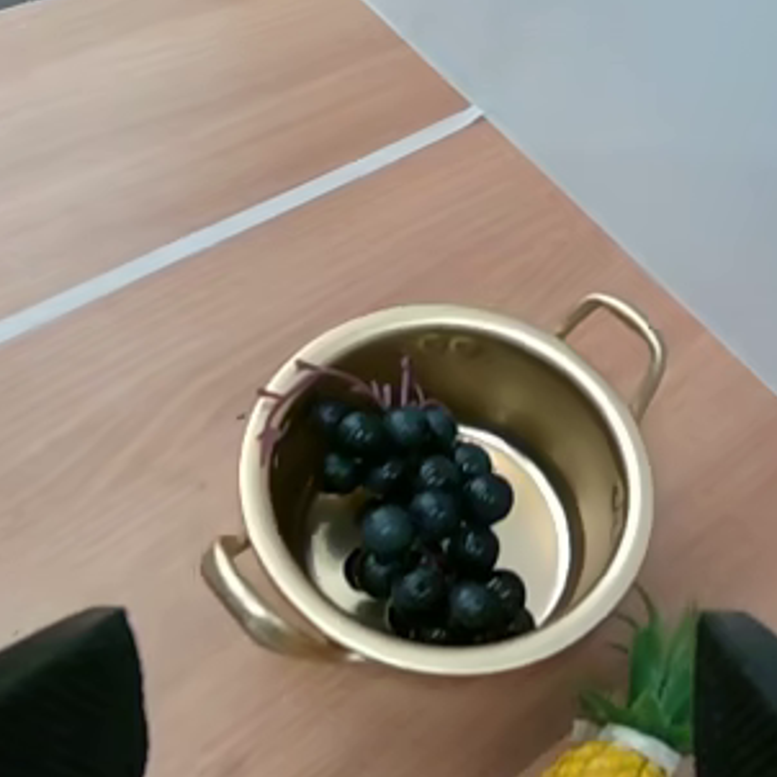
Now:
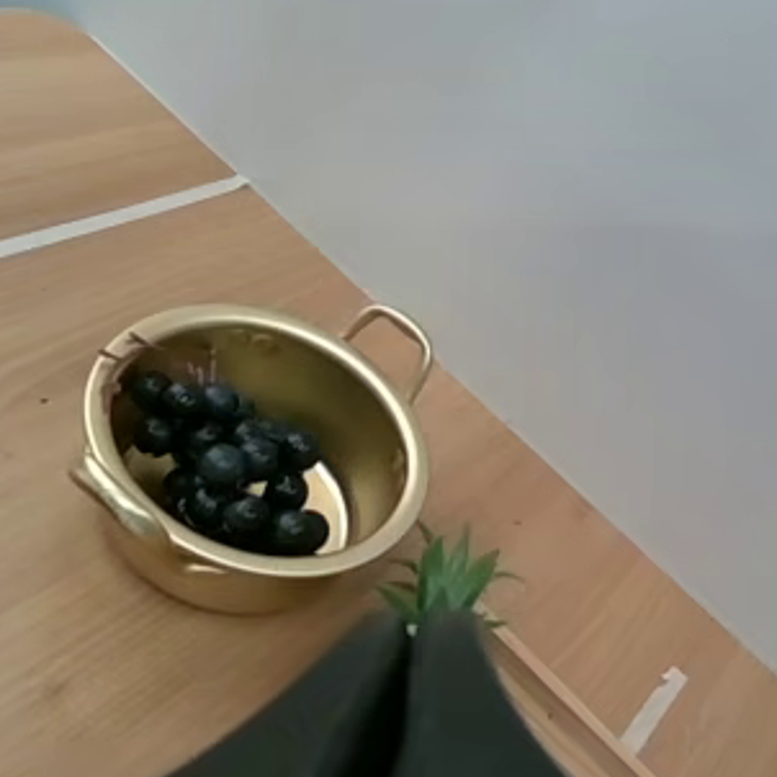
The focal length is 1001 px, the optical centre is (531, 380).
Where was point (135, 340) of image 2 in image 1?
[303, 368]
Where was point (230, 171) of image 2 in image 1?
[463, 102]
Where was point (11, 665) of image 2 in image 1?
[188, 739]
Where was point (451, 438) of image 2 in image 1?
[711, 430]
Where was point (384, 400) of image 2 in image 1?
[605, 413]
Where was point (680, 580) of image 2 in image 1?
out of view
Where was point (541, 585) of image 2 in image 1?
out of view
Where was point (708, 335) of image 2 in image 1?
out of view
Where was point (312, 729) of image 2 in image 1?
on the gripper
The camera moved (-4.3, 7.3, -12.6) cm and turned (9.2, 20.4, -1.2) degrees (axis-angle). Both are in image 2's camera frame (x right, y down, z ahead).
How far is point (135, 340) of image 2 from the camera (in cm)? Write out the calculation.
In image 1: (303, 368)
Lens distortion: small
With the camera's turn undone = (303, 368) rotated by (-9.2, -20.4, 1.2) degrees = (-133, 533)
Parallax in x = -133 - 135 = -268 px
Pixels from centre = -133 - 531 = -664 px
Depth = (focal length * move right - pixels from centre * move ahead) / parallax = (1001 * (-4.3) - (-664) * (-12.6)) / (-268) = (-4304.3 - 8366.4) / (-268) = -12670.7 / (-268) = 47.3 cm
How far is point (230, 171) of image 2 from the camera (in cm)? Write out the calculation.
In image 1: (463, 102)
Lens distortion: small
With the camera's turn undone = (463, 102) rotated by (-9.2, -20.4, 1.2) degrees = (92, 248)
Parallax in x = 92 - 230 = -138 px
Pixels from centre = 92 - 531 = -439 px
Depth = (focal length * move right - pixels from centre * move ahead) / parallax = (1001 * (-4.3) - (-439) * (-12.6)) / (-138) = (-4304.3 - 5531.4) / (-138) = -9835.7 / (-138) = 71.3 cm
